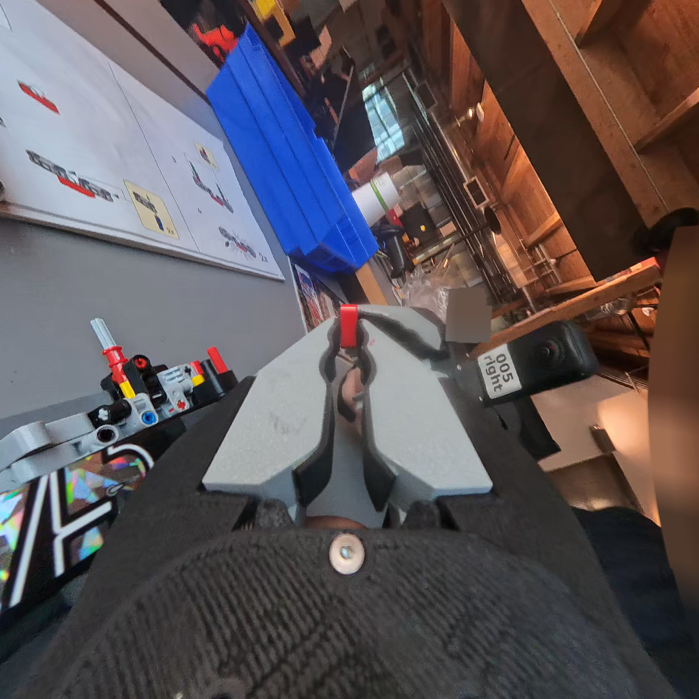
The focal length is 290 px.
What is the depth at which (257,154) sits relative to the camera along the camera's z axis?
0.402 meters

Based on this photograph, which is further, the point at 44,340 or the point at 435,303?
the point at 435,303

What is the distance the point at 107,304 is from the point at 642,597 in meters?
0.403

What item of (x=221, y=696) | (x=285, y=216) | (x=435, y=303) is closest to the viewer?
(x=221, y=696)

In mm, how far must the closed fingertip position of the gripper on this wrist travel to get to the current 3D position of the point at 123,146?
221

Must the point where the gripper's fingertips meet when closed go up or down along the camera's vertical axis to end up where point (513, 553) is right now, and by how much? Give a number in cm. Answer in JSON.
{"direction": "down", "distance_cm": 5.2}

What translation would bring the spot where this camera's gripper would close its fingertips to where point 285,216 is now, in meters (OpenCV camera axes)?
(-0.088, -0.167, 0.249)

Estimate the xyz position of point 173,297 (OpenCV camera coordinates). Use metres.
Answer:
(-0.118, -0.035, 0.197)

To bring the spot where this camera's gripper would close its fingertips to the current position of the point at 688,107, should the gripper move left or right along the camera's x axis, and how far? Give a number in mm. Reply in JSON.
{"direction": "right", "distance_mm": 2667}

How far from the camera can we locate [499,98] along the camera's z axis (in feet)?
11.224

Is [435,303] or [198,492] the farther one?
[435,303]

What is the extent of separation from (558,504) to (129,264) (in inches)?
9.03

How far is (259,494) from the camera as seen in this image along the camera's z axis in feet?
0.207

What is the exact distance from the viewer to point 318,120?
2787mm

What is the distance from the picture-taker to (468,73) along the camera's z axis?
4768 millimetres

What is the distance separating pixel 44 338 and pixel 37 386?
0.88 inches

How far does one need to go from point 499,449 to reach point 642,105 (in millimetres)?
4683

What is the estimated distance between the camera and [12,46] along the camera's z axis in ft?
0.559

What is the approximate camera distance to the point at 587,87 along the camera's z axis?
118.24 inches

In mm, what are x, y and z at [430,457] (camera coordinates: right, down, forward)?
(19, 26, 70)

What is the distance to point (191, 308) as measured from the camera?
0.207 metres

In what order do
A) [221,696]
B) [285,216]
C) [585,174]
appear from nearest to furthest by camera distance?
[221,696] < [285,216] < [585,174]

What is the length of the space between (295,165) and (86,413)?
0.378 meters

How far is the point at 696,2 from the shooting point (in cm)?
220.3

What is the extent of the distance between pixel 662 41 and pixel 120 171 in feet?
14.749

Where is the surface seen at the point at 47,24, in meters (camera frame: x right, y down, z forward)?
(-0.210, -0.226, 0.204)

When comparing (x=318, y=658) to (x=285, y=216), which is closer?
(x=318, y=658)
